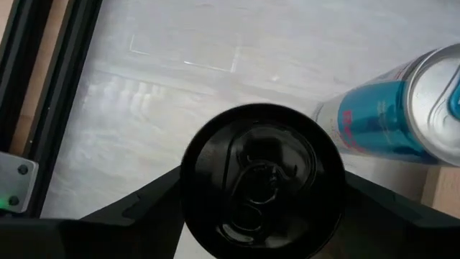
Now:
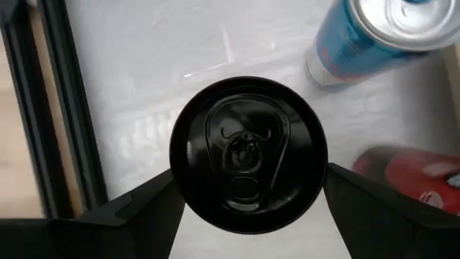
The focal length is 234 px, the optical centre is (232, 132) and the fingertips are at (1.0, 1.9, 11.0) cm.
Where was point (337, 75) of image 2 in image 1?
[343, 139]
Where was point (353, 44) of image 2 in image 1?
[385, 123]
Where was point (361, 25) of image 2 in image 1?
[407, 114]
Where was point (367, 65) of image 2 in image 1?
[381, 146]
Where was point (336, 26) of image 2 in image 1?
[377, 100]
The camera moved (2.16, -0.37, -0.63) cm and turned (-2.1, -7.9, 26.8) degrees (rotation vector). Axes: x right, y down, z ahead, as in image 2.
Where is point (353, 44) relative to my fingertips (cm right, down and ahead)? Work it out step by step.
Match in image 1: (385, 123)
Lens distortion: small
With the camera's turn undone = (385, 123) rotated by (2.1, 7.9, -26.8) degrees = (410, 29)
Shift in x = 410 - 353 = 57 px
Pixels from centre = 410 - 232 = 178 px
Depth = (focal length * move right - pixels from centre * move ahead) / shift = (234 * 2.16 - 178 * (-0.63)) / 57 = (505.44 - (-112.14)) / 57 = 617.58 / 57 = 10.8 cm
Right of the camera = (x - centre x) * depth / focal length = (353 - 232) * 10.8 / 234 = 5.6 cm
Down from the camera = (y - centre y) * depth / focal length = (44 - 132) * 10.8 / 234 = -4.1 cm
Offset = (right, down, depth) - fingertips = (5.6, -4.1, 10.8) - (1.0, 1.9, 11.0) = (4.6, -6.0, -0.2) cm
Between the fingers? no
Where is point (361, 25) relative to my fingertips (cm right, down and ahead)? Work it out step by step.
Match in image 1: (407, 114)
Lens distortion: small
With the camera's turn undone = (407, 114) rotated by (2.1, 7.9, -26.8) degrees = (430, 8)
Shift in x = 430 - 361 = 69 px
Pixels from centre = 430 - 232 = 198 px
Depth = (focal length * move right - pixels from centre * move ahead) / shift = (234 * 2.16 - 198 * (-0.63)) / 69 = (505.44 - (-124.74)) / 69 = 630.18 / 69 = 9.1 cm
Right of the camera = (x - centre x) * depth / focal length = (361 - 232) * 9.1 / 234 = 5.0 cm
Down from the camera = (y - centre y) * depth / focal length = (25 - 132) * 9.1 / 234 = -4.2 cm
Offset = (right, down, depth) - fingertips = (5.0, -4.2, 9.1) - (1.0, 1.9, 11.0) = (4.0, -6.1, -1.9) cm
Between the fingers? no
